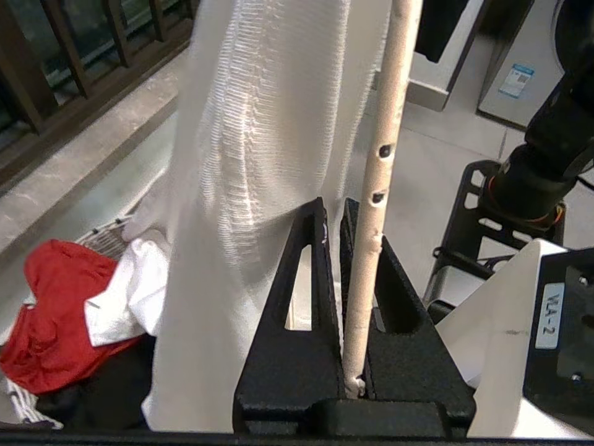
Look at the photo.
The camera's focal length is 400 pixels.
Q1. Which is farther away in this picture, the red cloth at (56, 315) or the spot at pixel (83, 182)? Tell me briefly.
A1. the spot at pixel (83, 182)

Q2. Which is nearer in depth, the spot at pixel (520, 114) or the laundry basket at (26, 406)? Answer in a sentence.
A2. The laundry basket at (26, 406) is nearer.

Q3. Who is nearer to the camera, the spot at pixel (36, 331) or the spot at pixel (67, 215)? Answer in a sentence.
A3. I'd say the spot at pixel (36, 331).

Q4. Distance of the spot at pixel (142, 358) from the lens? Answer in a sentence.
A4. The depth is 0.563 m.

Q5. Depth estimate for the spot at pixel (456, 291), please. Answer in a sentence.
A5. That's 0.494 m.

Q6. Depth of the spot at pixel (4, 213) from the viewer? Answer in a sentence.
A6. The depth is 0.749 m.

